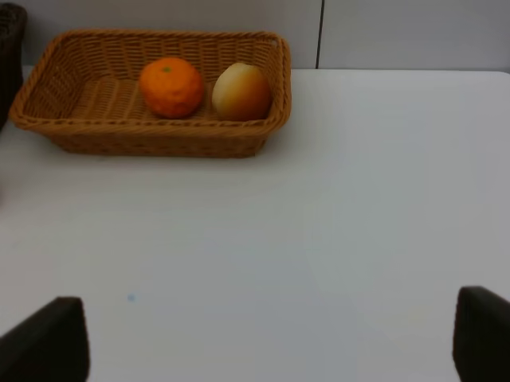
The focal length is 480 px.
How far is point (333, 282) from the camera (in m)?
0.44
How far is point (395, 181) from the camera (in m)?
0.53
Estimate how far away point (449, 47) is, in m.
0.66
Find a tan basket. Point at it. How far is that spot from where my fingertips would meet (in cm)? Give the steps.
Where the fingertips would meet: at (272, 317), depth ≈ 12.0 cm
Tan basket: at (80, 99), depth ≈ 62.6 cm
Forward = object depth - fingertip depth = 62.6 - 12.0 = 50.6 cm
Right of the fingertips ≈ -22.8 cm
Down from the fingertips ≈ -15.4 cm
Total distance = sqrt(forward^2 + right^2 + down^2) = sqrt(50.6^2 + (-22.8)^2 + (-15.4)^2) = 57.6 cm
